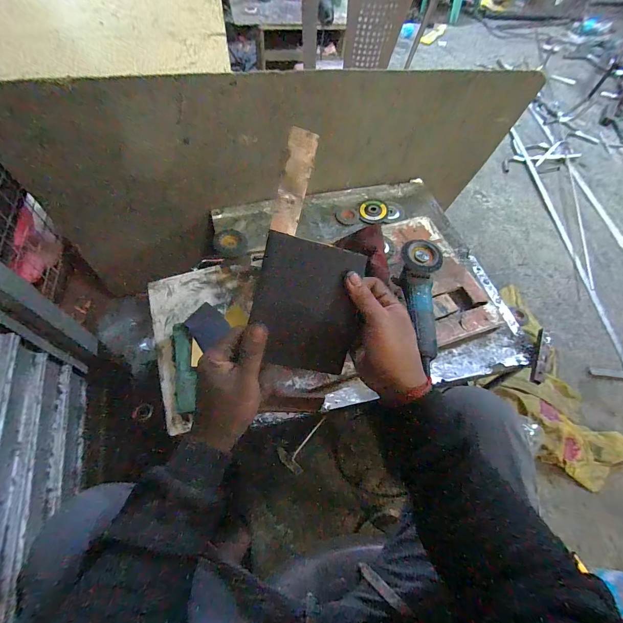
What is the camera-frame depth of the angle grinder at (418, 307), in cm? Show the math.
Edges: (431, 242), (424, 370)
Physical span across the line of sight ≈ 27.9 cm
Span in pixels = √((431 - 424)² + (370 - 242)²) = 128 px
Focal length ≈ 310 px
Distance from the camera = focal length · physical span / span in pixels = 310 · 27.9 / 128 = 67.6 cm
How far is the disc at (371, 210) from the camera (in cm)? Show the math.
Edges: (358, 211), (388, 211)
Physical span across the line of sight ≈ 8.5 cm
Span in pixels = 388 - 358 = 30 px
Distance from the camera = focal length · physical span / span in pixels = 310 · 8.5 / 30 = 87.8 cm
